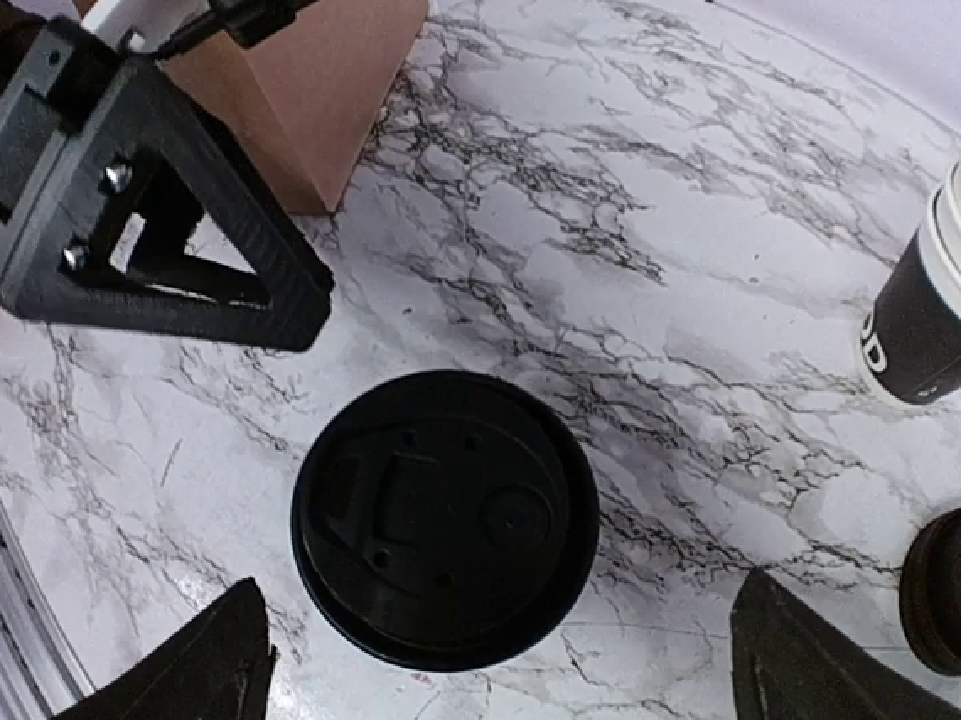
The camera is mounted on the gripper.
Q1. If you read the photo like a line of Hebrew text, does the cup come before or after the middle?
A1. before

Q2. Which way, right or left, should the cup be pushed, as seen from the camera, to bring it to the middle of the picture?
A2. left

